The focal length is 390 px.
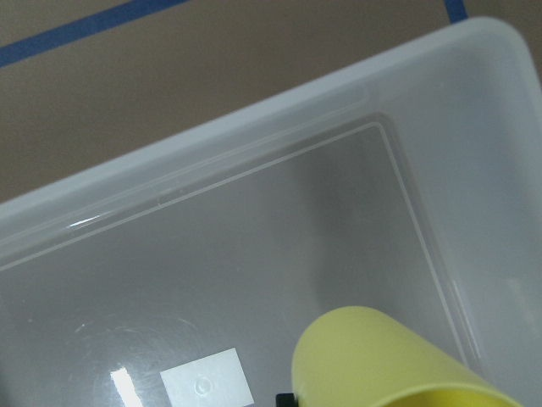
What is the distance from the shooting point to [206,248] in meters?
0.216

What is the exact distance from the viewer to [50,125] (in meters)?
0.211

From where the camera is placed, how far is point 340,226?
0.215 meters

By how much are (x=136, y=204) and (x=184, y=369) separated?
0.095 metres

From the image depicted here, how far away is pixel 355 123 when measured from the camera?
0.693ft

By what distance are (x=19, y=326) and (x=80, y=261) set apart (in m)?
0.051

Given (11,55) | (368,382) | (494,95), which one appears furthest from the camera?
(11,55)

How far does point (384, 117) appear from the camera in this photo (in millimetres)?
211

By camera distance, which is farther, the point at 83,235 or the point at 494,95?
the point at 83,235

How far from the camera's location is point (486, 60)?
0.126m

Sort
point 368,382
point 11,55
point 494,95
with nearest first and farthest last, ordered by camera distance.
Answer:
point 368,382
point 494,95
point 11,55

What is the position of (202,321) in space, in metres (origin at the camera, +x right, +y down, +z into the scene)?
(-0.038, 0.064, 0.218)

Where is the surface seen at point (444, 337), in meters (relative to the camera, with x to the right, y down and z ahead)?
(0.097, 0.074, 0.221)

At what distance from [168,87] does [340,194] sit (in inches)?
4.25

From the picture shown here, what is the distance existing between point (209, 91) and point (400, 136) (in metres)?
0.105

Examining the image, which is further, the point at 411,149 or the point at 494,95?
the point at 411,149

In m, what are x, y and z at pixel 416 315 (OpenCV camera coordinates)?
(0.081, 0.061, 0.220)

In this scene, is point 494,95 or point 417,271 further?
point 417,271

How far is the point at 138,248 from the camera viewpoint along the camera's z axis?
215mm

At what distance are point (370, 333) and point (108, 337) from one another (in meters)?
0.148

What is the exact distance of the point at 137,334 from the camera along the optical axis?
0.718 feet

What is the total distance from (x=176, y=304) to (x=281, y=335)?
0.199 ft

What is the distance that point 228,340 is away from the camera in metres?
0.219
